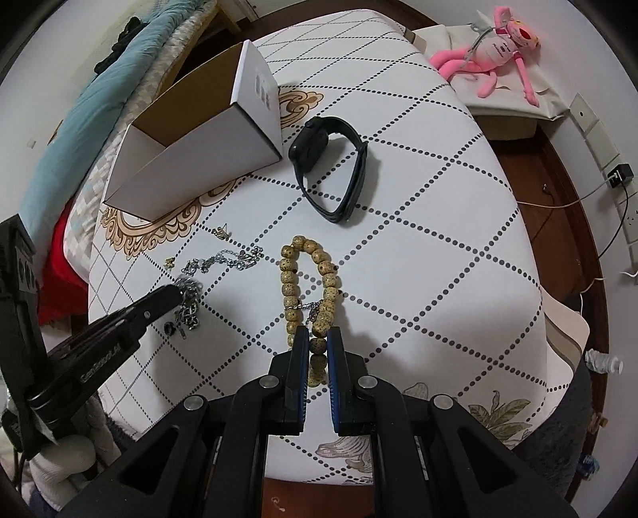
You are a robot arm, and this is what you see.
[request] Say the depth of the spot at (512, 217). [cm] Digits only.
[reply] 12.0
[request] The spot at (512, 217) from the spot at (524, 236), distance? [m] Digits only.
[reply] 0.015
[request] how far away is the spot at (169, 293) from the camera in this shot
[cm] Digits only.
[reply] 16.5
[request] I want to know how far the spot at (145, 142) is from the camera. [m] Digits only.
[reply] 0.218
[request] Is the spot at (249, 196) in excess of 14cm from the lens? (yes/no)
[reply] yes
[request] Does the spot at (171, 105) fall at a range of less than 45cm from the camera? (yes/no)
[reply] yes
